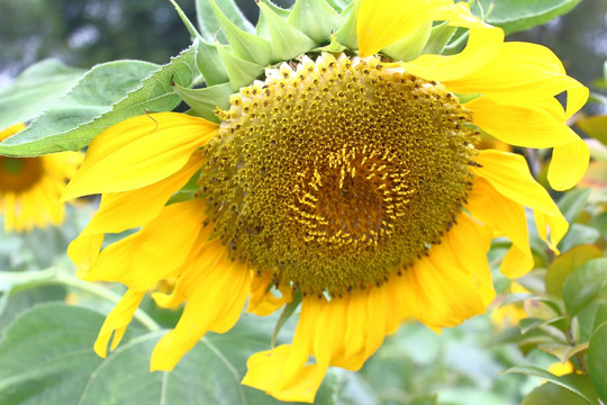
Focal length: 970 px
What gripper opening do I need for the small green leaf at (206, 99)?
1.7 centimetres
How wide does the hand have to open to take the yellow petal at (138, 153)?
3.5 centimetres
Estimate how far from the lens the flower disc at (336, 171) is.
53.3 centimetres
